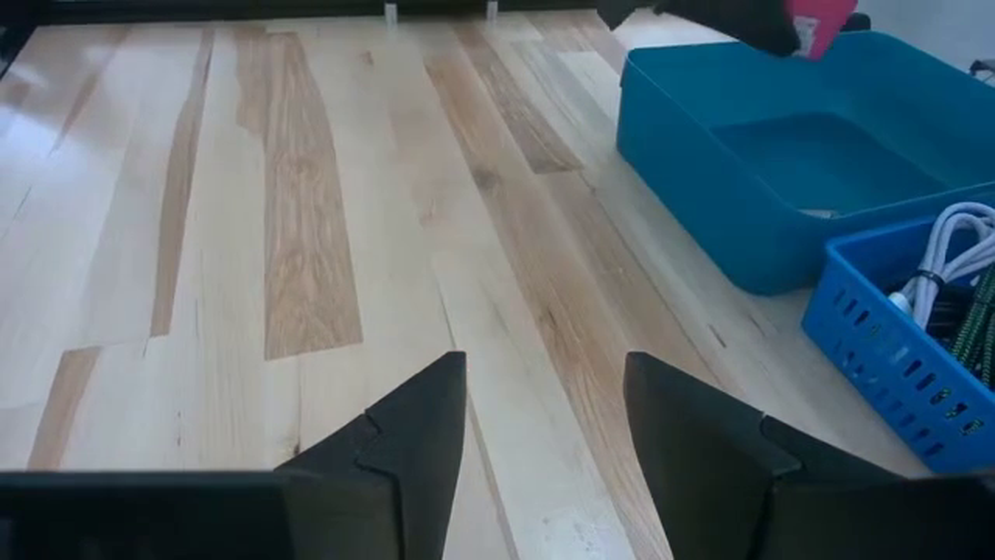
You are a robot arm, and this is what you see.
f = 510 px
Q: What planar move lines the claw up with the blue bin @ <793, 153>, no forward motion?
A: 22.7 cm right and 1.3 cm up B: 22.7 cm left and 1.3 cm up
A: A
